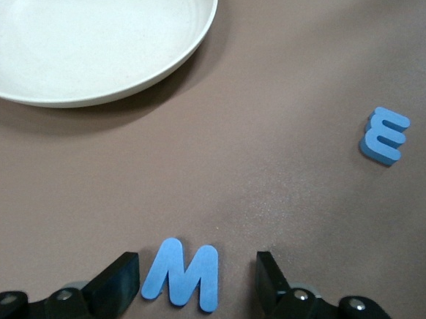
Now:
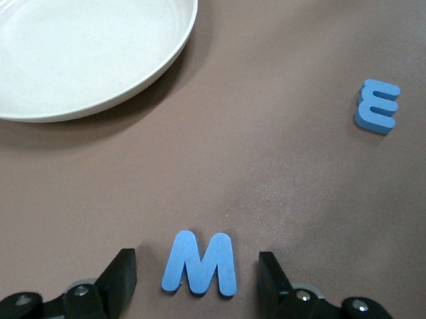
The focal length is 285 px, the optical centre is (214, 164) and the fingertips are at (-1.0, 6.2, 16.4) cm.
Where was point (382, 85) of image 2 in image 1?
[392, 114]
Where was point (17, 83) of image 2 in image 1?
[22, 62]
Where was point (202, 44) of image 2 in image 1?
[216, 47]
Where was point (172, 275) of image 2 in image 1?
[153, 283]
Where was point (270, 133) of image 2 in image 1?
[272, 148]
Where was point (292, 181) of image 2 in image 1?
[288, 200]
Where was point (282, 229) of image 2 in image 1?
[272, 249]
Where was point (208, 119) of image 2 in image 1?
[212, 126]
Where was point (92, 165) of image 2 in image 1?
[88, 157]
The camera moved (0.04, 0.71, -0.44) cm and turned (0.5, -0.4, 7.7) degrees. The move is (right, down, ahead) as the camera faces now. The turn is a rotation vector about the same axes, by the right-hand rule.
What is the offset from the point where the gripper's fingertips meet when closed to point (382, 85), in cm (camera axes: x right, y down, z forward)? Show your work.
In image 1: (392, 114)
Lens distortion: small
Corrected for the turn = (392, 114) rotated by (-0.5, 0.4, -7.7) degrees = (386, 93)
Shift in y = 93 - 85 = 8 px, too small to triangulate
Estimated depth ≈ 19.4 cm
Right of the camera ≈ 11.6 cm
Down from the camera ≈ -5.4 cm
From the fingertips = (right, down, depth) - fingertips = (11.6, -5.4, 19.4) - (-1.0, 6.2, 16.4) = (12.6, -11.6, 3.0) cm
Would the fingertips close on that exact spot? no
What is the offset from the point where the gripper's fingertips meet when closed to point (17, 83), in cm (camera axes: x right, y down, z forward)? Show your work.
In image 1: (22, 62)
Lens distortion: small
Corrected for the turn = (22, 62) rotated by (-0.5, 0.4, -7.7) degrees = (14, 92)
Shift in y = 92 - 83 = 9 px, too small to triangulate
Estimated depth ≈ 21.0 cm
Right of the camera ≈ -14.7 cm
Down from the camera ≈ -6.0 cm
From the fingertips = (right, down, depth) - fingertips = (-14.7, -6.0, 21.0) - (-1.0, 6.2, 16.4) = (-13.7, -12.2, 4.6) cm
Would the fingertips close on that exact spot? no
